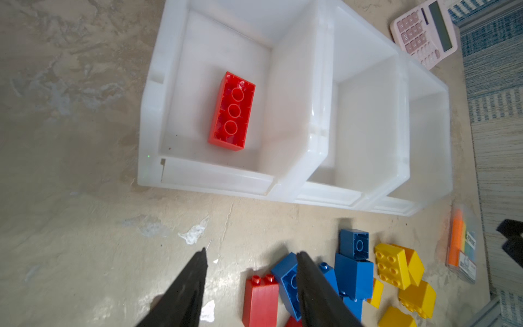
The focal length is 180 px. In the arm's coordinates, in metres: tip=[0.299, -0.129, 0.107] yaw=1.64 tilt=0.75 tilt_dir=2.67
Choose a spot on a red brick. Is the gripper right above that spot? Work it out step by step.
Red brick: at (232, 111)
Spot straight below the gripper: (207, 228)
Offset right in the picture ~ 0.014 m
Offset up in the picture ~ 0.106 m
Picture right, in the arm's axes = (cos(yaw), sin(yaw)) = (cos(1.64), sin(1.64)) = (-0.069, 0.998)
Picture up, in the arm's axes = (-sin(yaw), cos(yaw)) = (-0.998, -0.069)
Move = offset right * picture right + offset up * picture up = 0.014 * (-0.069, 0.998) + 0.106 * (-0.998, -0.069) = (-0.107, 0.007) m
Goal = tip + move = (0.299, -0.129) + (-0.107, 0.007) = (0.192, -0.122) m
Distance to move = sqrt((-0.107)**2 + 0.007**2) = 0.107 m
Lined up (within 0.02 m)? 0.107 >= 0.02, so no
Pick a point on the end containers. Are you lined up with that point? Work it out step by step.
End containers: at (215, 176)
Spot straight below the gripper: (207, 228)
Offset right in the picture ~ -0.005 m (measured in the arm's xy plane; from this camera angle, the point appears right of the landing spot)
Offset up in the picture ~ 0.045 m
Picture right, in the arm's axes = (cos(yaw), sin(yaw)) = (cos(1.64), sin(1.64)) = (-0.069, 0.998)
Picture up, in the arm's axes = (-sin(yaw), cos(yaw)) = (-0.998, -0.069)
Move = offset right * picture right + offset up * picture up = -0.005 * (-0.069, 0.998) + 0.045 * (-0.998, -0.069) = (-0.045, -0.008) m
Goal = tip + move = (0.299, -0.129) + (-0.045, -0.008) = (0.254, -0.137) m
Distance to move = sqrt((-0.045)**2 + (-0.008)**2) = 0.046 m
Lined up (within 0.02 m)? 0.046 >= 0.02, so no
